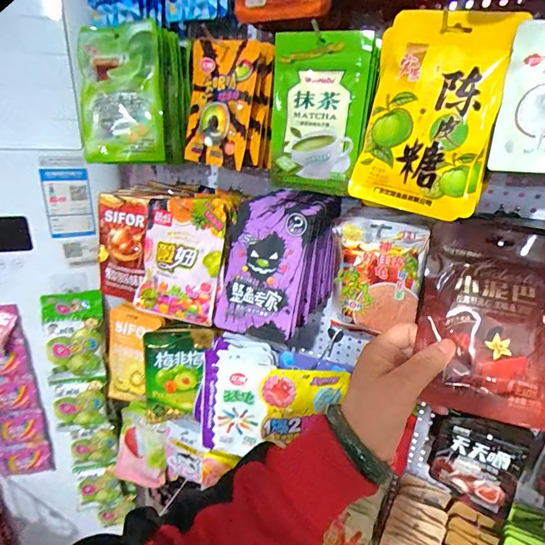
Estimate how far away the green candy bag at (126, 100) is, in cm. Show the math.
Edges: (117, 25), (124, 162)
Physical span: about 17.6 cm
Span in pixels = sqrt((124 - 117)^2 + (162 - 25)^2) = 137 px
Focal length: about 370 px
Distance = focal length * physical span / span in pixels = 370 * 17.6 / 137 = 47.5 cm
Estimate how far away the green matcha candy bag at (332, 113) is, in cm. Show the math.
Edges: (333, 30), (326, 193)
Physical span: about 17.4 cm
Span in pixels = sqrt((333 - 326)^2 + (193 - 30)^2) = 163 px
Distance = focal length * physical span / span in pixels = 370 * 17.4 / 163 = 39.5 cm
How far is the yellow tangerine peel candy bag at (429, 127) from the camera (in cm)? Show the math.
Edges: (461, 11), (410, 212)
Physical span: about 18.8 cm
Span in pixels = sqrt((461 - 410)^2 + (212 - 11)^2) = 207 px
Distance = focal length * physical span / span in pixels = 370 * 18.8 / 207 = 33.6 cm
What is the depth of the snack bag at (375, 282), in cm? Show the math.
Edges: (375, 218), (375, 335)
Physical span: about 13.8 cm
Span in pixels = 335 - 218 = 117 px
Distance = focal length * physical span / span in pixels = 370 * 13.8 / 117 = 43.6 cm
